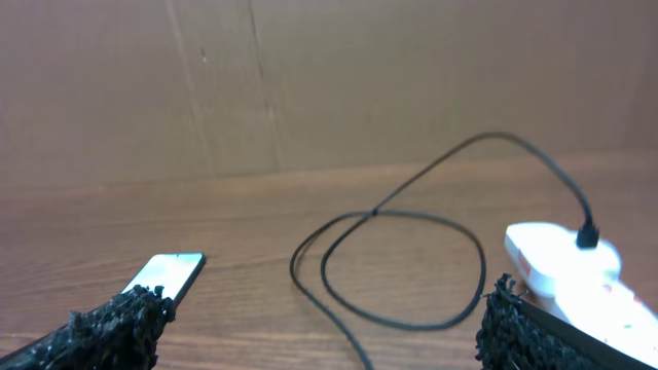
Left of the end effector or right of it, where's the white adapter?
right
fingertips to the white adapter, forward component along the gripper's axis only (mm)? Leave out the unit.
143
